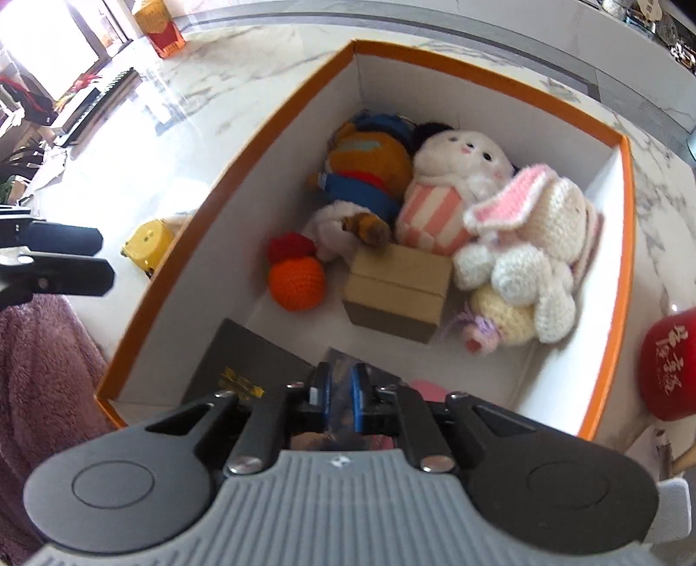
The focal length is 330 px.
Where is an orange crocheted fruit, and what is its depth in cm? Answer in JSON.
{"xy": [296, 280], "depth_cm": 21.6}
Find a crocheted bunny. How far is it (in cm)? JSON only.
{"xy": [540, 227], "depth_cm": 16.4}
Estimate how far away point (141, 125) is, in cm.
38.3
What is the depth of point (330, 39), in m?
0.382
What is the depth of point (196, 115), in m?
0.360
